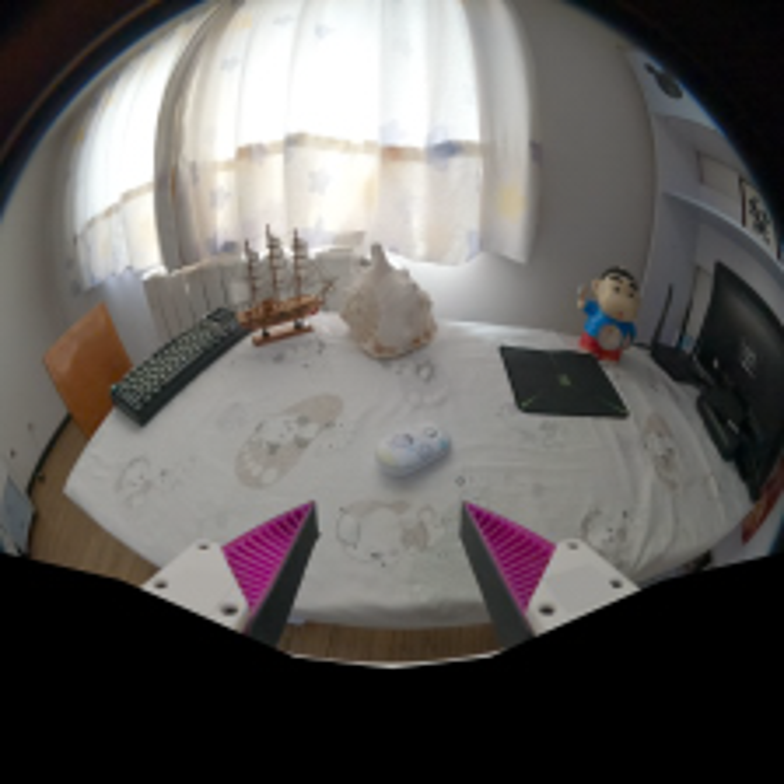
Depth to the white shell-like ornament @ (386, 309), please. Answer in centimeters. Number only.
52.7
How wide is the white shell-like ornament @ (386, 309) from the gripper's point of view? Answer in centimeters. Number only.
17.5
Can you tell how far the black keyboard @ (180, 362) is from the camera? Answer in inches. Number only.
18.3
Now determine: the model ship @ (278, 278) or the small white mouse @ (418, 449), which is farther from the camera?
model ship
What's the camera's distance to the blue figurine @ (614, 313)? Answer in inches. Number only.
20.0
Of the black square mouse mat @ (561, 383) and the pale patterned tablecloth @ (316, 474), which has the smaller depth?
pale patterned tablecloth
